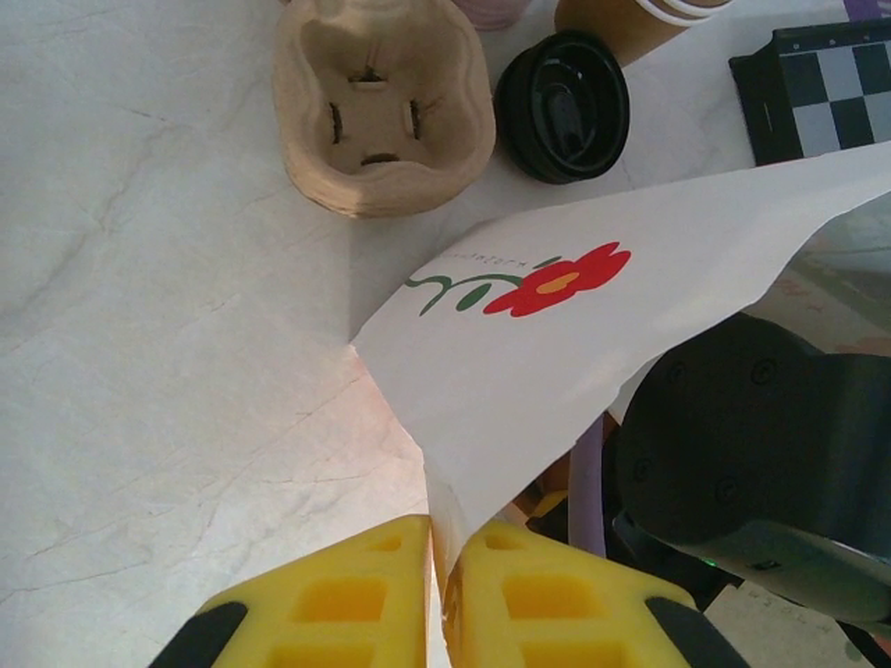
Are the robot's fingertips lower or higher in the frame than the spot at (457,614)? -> higher
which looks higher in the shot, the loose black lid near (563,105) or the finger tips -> the loose black lid near (563,105)
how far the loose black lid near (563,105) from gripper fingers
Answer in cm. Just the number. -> 33.6
